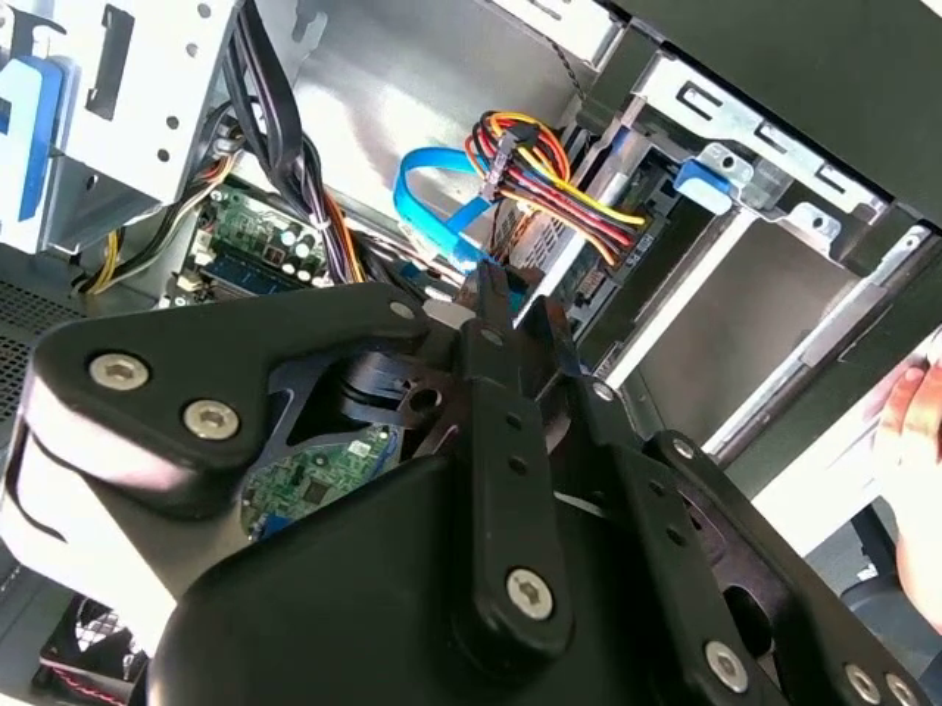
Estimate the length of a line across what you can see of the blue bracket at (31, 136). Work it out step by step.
Actual size ≈ 4.5 cm
Opposite edges: (31, 56), (31, 216)
Apparent size = 216 - 56 = 160 px
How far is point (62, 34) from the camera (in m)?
0.148
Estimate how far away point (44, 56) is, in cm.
15.0
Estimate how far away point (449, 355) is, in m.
0.121
